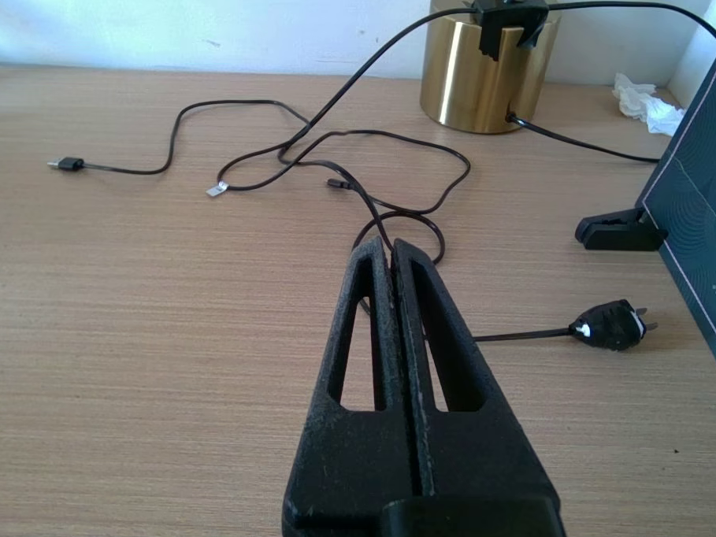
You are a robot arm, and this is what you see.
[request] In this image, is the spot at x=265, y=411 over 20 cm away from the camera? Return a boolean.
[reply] true
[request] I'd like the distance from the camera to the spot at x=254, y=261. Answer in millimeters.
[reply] Looks like 382 mm.
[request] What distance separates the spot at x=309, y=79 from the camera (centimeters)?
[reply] It's about 58.1 cm away.
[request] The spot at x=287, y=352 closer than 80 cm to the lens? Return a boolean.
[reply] true
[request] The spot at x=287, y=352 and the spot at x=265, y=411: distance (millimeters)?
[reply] The distance is about 43 mm.
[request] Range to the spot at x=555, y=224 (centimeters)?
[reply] Maybe 42.4 cm.
